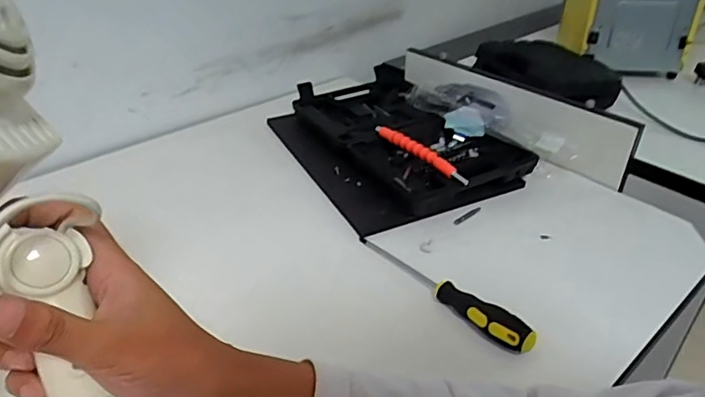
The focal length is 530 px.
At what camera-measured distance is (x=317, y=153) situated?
75.5 cm

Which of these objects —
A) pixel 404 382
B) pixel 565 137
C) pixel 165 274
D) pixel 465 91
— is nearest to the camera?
pixel 404 382

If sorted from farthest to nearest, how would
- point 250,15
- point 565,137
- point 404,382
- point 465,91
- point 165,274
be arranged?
point 250,15 > point 465,91 > point 565,137 > point 165,274 > point 404,382

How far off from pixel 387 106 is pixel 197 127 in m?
0.308

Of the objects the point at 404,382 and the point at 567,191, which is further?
the point at 567,191

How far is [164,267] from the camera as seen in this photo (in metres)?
0.632

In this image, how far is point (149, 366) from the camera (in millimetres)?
230

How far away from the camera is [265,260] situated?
62.8cm

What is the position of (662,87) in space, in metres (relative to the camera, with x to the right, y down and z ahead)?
(0.578, -0.208, 0.988)

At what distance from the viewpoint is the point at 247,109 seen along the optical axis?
896 mm

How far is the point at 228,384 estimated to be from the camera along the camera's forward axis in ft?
0.822

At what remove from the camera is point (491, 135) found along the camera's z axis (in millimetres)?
760

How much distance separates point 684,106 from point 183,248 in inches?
33.96

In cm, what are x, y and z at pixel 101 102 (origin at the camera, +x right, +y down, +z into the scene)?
(-36.9, -14.2, 79.4)

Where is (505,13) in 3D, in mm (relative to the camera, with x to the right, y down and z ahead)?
(465, -564, 1623)

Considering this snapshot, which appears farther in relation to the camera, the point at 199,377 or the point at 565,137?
the point at 565,137

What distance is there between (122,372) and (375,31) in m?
0.953

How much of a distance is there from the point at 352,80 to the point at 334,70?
0.143 feet

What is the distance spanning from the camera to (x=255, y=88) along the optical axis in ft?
3.079

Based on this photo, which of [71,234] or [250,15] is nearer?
[71,234]

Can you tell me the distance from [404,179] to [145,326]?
1.550ft

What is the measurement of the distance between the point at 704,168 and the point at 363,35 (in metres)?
0.642

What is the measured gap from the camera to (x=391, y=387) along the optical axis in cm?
29.4
